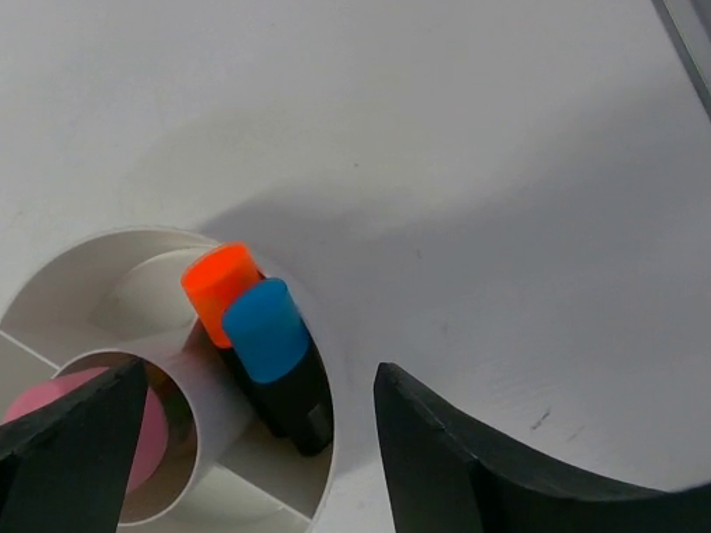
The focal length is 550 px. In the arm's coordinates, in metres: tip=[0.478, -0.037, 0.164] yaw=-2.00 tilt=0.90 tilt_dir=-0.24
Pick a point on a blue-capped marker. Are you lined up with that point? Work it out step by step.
Blue-capped marker: at (266, 332)
Going straight down, the gripper lands at: (287, 361)
Gap right in the image ≈ -0.005 m
Gap up in the image ≈ 0.010 m
Image right, in the arm's axes = (cos(yaw), sin(yaw)) = (cos(-2.00), sin(-2.00)) = (-0.416, -0.909)
Image up, in the arm's axes = (-sin(yaw), cos(yaw)) = (0.909, -0.416)
Move = gap right × image right + gap up × image up = -0.005 × (-0.416, -0.909) + 0.010 × (0.909, -0.416) = (0.011, 0.000) m
Target = tip + move = (0.478, -0.037) + (0.011, 0.000) = (0.489, -0.037) m
Length of the move = √(0.011² + 0.000²) = 0.011 m
Lined up (within 0.02 m)? 0.011 < 0.02, so yes
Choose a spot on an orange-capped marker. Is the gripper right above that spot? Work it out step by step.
Orange-capped marker: at (221, 286)
Going straight down, the gripper lands at: (287, 361)
Gap right in the image ≈ -0.022 m
Gap up in the image ≈ 0.025 m
Image right, in the arm's axes = (cos(yaw), sin(yaw)) = (cos(-2.00), sin(-2.00)) = (-0.416, -0.909)
Image up, in the arm's axes = (-sin(yaw), cos(yaw)) = (0.909, -0.416)
Move = gap right × image right + gap up × image up = -0.022 × (-0.416, -0.909) + 0.025 × (0.909, -0.416) = (0.032, 0.010) m
Target = tip + move = (0.478, -0.037) + (0.032, 0.010) = (0.510, -0.027) m
Length of the move = √(0.032² + 0.010²) = 0.034 m
Lined up (within 0.02 m)? 0.034 ≥ 0.02, so no
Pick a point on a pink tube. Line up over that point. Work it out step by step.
Pink tube: at (156, 430)
Going straight down, the gripper lands at: (287, 361)
Gap right in the image ≈ -0.037 m
Gap up in the image ≈ -0.020 m
Image right, in the arm's axes = (cos(yaw), sin(yaw)) = (cos(-2.00), sin(-2.00)) = (-0.416, -0.909)
Image up, in the arm's axes = (-sin(yaw), cos(yaw)) = (0.909, -0.416)
Move = gap right × image right + gap up × image up = -0.037 × (-0.416, -0.909) + (-0.020) × (0.909, -0.416) = (-0.003, 0.042) m
Target = tip + move = (0.478, -0.037) + (-0.003, 0.042) = (0.475, 0.005) m
Length of the move = √((-0.003)² + 0.042²) = 0.042 m
Lined up before the move (within 0.02 m)? 0.042 ≥ 0.02, so no
